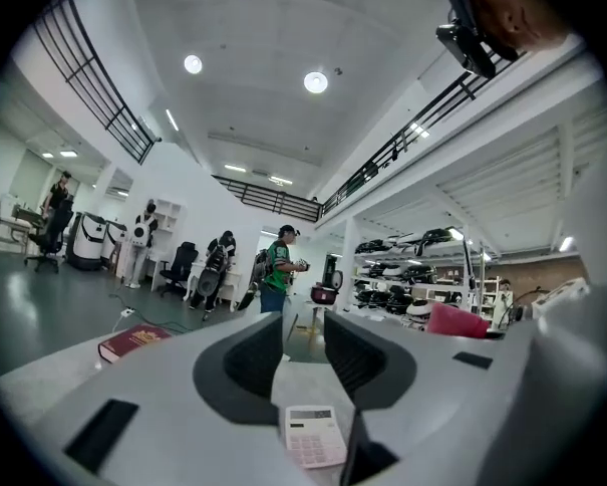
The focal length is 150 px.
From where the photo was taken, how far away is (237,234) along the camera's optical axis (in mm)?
3222

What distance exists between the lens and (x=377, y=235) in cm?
398.6

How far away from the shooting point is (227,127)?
15.181 ft

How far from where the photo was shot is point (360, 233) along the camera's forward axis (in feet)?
9.80

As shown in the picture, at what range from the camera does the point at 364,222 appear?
11.648 ft

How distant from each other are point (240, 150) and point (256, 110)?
2237 millimetres

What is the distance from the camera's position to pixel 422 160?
1.41m

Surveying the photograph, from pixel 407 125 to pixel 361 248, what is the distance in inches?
92.20

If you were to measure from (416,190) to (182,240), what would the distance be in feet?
14.07

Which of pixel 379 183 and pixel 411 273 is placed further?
pixel 379 183

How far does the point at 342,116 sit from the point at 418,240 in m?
4.42

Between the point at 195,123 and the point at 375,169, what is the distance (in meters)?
6.76

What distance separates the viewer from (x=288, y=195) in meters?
5.33

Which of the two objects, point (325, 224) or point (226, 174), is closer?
point (325, 224)

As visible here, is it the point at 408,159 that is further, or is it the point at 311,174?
the point at 311,174

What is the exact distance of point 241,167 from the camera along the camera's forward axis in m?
6.93

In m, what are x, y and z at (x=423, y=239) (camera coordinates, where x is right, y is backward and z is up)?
(1.382, -1.466, 0.034)

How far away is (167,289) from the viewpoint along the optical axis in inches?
90.58

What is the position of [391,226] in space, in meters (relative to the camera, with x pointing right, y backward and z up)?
(2.322, -3.630, 0.428)

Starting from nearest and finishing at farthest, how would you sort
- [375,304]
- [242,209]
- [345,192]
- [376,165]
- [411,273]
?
[411,273] < [375,304] < [376,165] < [242,209] < [345,192]

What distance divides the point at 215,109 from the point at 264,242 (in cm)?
536.6

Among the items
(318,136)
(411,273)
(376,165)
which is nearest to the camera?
(411,273)

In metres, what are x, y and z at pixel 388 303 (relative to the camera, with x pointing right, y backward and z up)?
(1.107, -1.743, -0.796)
